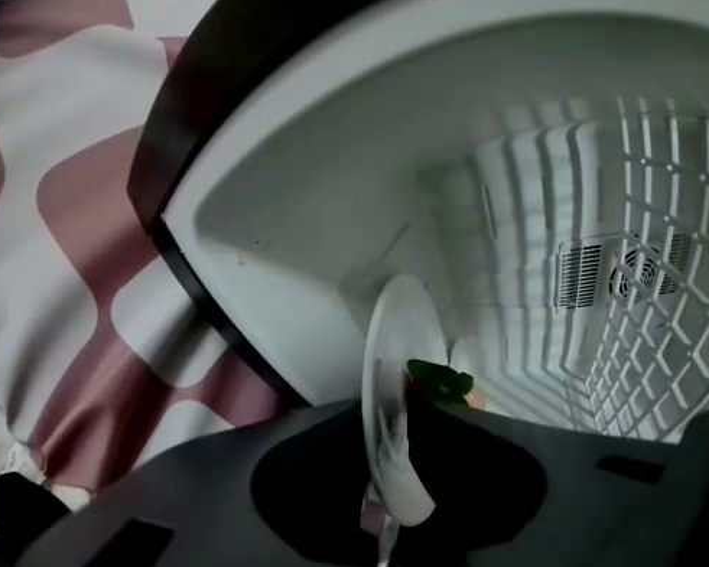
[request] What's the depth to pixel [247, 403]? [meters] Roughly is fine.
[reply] ~0.10 m
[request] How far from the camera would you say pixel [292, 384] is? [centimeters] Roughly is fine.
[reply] ~8 cm
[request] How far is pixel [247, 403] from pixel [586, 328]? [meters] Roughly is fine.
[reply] ~0.36 m
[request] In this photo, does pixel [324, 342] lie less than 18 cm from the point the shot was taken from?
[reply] yes
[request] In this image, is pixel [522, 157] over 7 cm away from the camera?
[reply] yes
